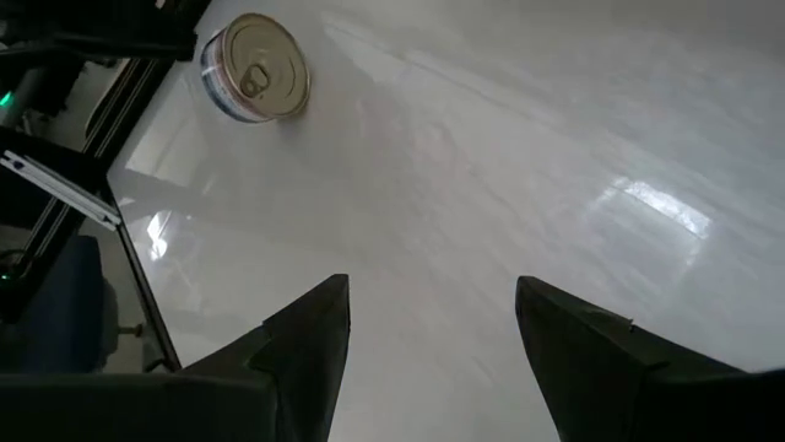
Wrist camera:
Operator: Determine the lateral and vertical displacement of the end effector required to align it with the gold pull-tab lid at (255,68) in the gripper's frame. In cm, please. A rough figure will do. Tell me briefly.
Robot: Translate 13 cm left and 6 cm up.
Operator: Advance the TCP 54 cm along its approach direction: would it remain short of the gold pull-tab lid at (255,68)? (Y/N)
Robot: N.
